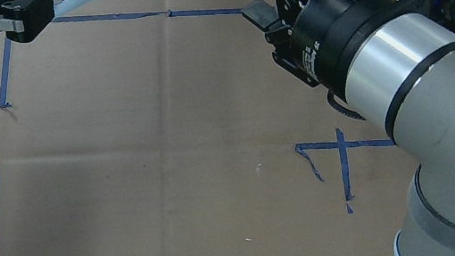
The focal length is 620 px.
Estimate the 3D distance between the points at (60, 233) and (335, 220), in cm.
37.0
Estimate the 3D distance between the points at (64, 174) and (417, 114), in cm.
58.1
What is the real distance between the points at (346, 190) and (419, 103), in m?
0.50
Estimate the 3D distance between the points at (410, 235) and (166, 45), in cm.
60.2
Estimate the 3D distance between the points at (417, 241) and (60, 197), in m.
0.55
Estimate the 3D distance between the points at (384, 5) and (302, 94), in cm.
50.0
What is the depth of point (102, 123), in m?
0.91
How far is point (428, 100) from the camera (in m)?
0.36
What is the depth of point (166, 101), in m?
0.92
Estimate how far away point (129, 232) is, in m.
0.84
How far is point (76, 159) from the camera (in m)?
0.88
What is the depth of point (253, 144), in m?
0.88
